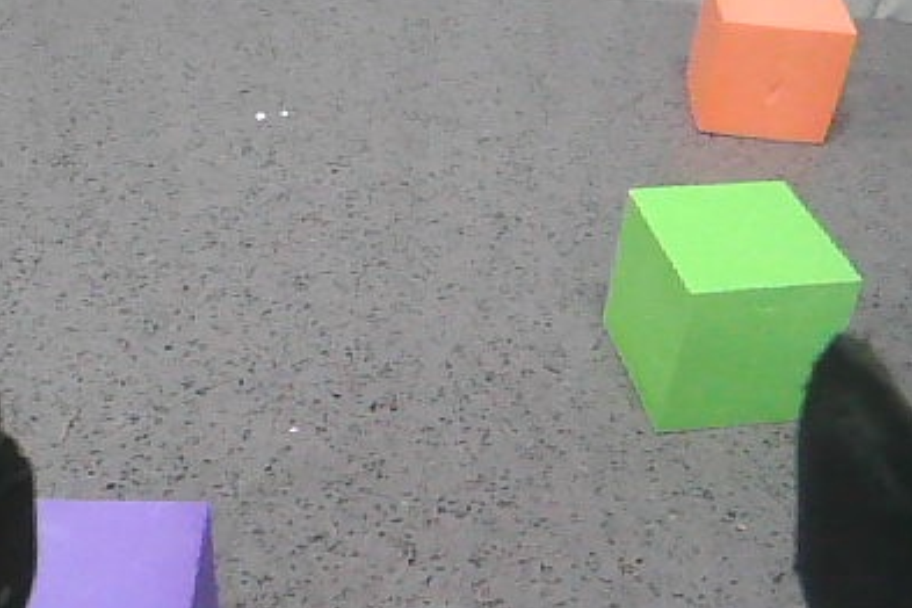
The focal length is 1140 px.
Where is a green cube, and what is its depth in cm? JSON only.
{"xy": [732, 288], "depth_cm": 35.9}
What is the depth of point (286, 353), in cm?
41.1
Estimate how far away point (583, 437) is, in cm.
38.8
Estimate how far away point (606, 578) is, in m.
0.341
